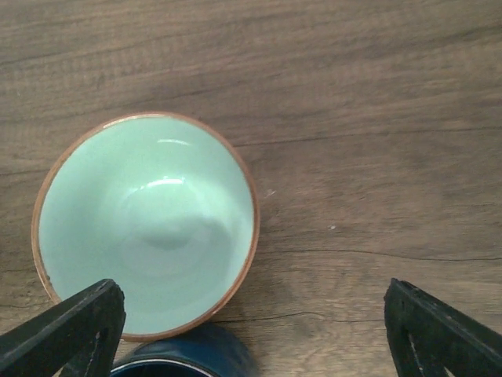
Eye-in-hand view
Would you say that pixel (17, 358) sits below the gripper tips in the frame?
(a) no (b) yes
(b)
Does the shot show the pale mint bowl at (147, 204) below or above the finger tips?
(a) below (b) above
(b)
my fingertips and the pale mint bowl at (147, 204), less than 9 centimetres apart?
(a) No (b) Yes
(a)
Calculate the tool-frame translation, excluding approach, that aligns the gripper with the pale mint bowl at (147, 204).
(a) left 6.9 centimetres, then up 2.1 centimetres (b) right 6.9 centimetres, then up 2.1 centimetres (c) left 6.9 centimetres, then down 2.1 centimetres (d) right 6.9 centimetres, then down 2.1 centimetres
(c)
